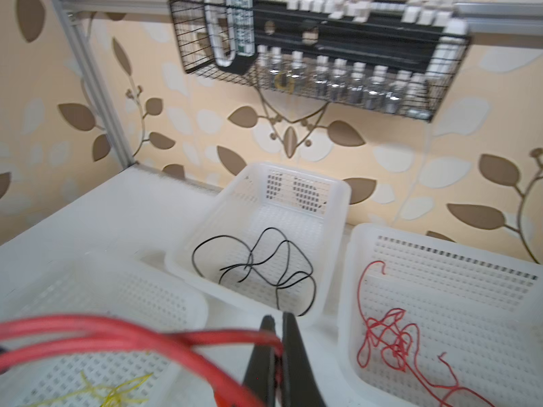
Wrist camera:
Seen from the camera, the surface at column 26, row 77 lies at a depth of 22 inches.
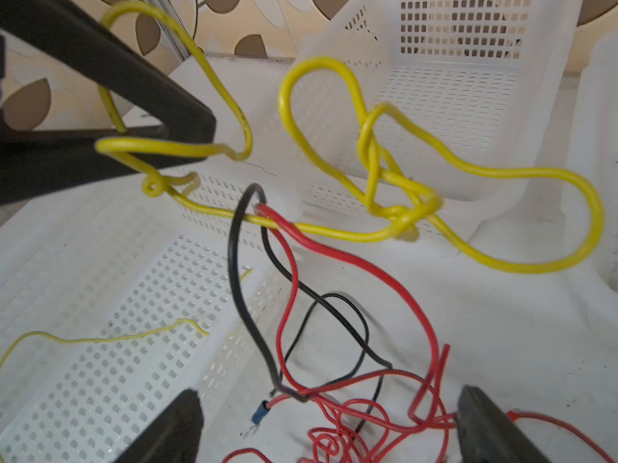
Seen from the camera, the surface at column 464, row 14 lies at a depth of 16 inches.
